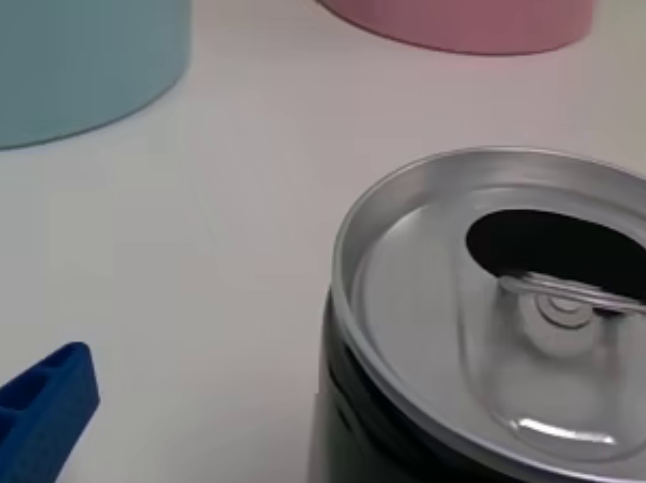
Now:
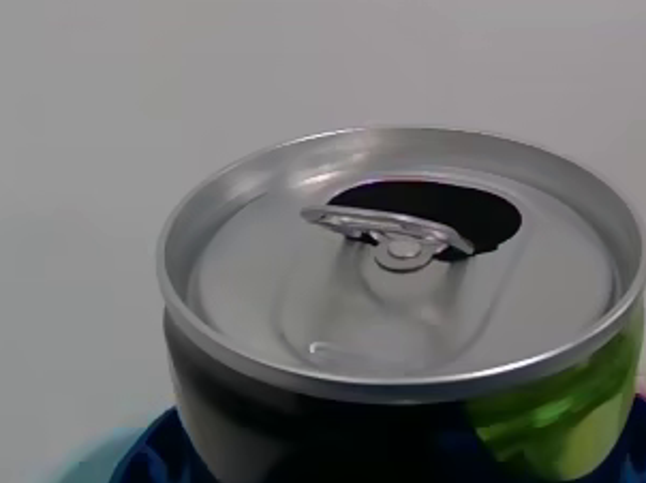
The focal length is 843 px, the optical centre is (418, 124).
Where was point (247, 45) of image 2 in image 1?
out of view
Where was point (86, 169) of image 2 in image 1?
out of view
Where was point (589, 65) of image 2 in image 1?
out of view
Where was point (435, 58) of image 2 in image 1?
out of view
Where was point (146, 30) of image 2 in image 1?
out of view
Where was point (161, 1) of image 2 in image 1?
out of view
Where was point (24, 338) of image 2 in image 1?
out of view
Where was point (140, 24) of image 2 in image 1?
out of view
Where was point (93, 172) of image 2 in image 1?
out of view
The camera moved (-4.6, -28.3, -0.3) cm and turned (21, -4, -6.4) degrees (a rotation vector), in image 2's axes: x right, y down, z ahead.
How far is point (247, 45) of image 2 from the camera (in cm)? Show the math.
Same point in image 1: out of view, so can't triangulate
Estimated depth ≈ 39.7 cm
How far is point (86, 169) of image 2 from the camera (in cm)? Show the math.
Same point in image 1: out of view, so can't triangulate
Estimated depth ≈ 38.4 cm
